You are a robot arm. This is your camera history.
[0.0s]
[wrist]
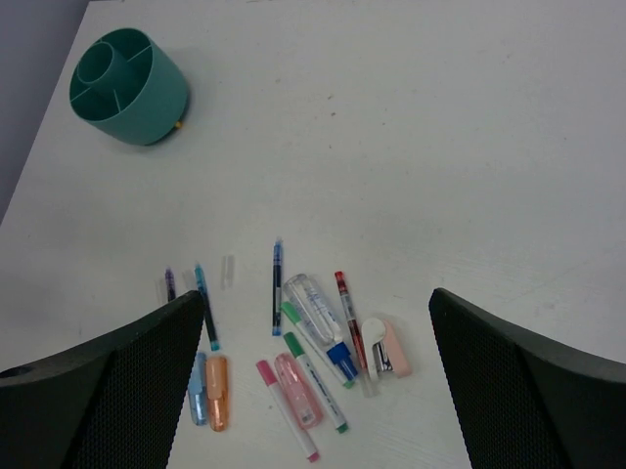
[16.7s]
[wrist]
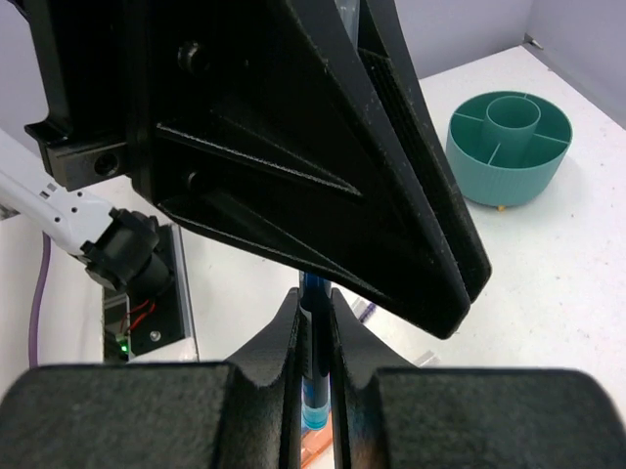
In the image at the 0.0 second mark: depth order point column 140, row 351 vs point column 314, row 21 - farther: point column 314, row 21
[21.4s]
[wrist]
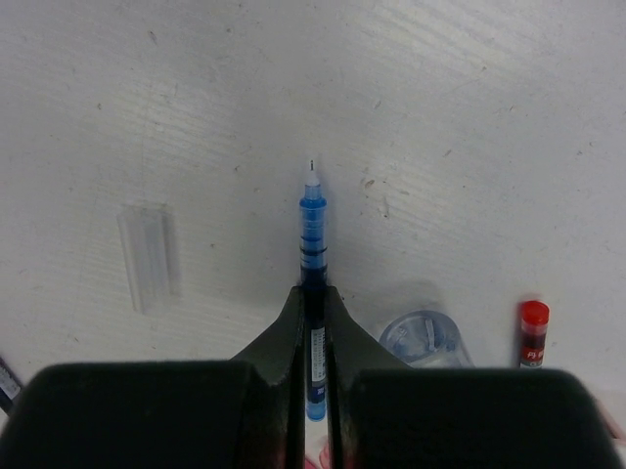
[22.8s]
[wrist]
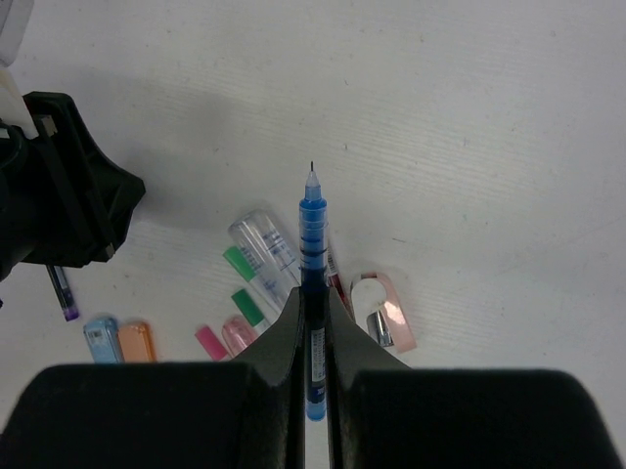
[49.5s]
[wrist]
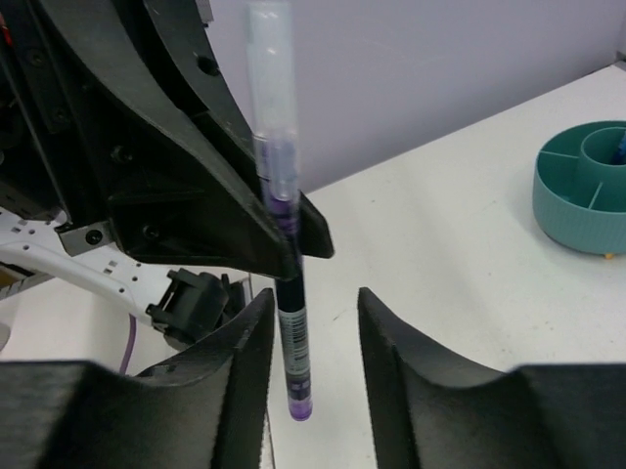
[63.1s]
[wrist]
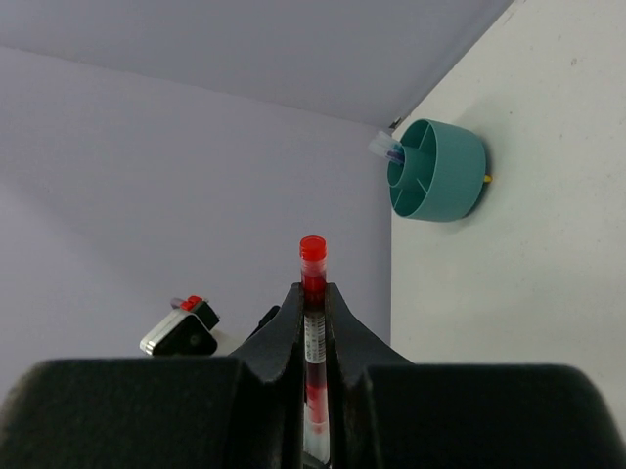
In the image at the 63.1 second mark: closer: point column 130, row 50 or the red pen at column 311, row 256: the red pen at column 311, row 256
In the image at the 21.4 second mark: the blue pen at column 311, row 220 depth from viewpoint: 12.8 cm
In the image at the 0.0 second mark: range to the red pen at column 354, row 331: 42.8 cm
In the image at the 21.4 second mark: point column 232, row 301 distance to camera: 15.2 cm
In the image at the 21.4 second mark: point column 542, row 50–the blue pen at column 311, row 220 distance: 8.5 cm
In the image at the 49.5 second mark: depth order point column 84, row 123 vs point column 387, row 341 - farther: point column 84, row 123
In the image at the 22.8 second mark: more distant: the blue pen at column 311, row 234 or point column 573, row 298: point column 573, row 298
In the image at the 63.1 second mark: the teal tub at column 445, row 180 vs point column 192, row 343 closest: point column 192, row 343
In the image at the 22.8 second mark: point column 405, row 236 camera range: 29.8 cm
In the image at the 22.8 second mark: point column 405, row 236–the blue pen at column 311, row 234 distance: 18.3 cm
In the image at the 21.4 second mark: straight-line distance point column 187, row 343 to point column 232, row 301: 3.1 cm
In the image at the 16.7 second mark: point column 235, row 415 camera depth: 3.7 cm
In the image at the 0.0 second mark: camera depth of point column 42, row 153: 68.0 cm
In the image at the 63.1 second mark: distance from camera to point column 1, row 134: 72.1 cm
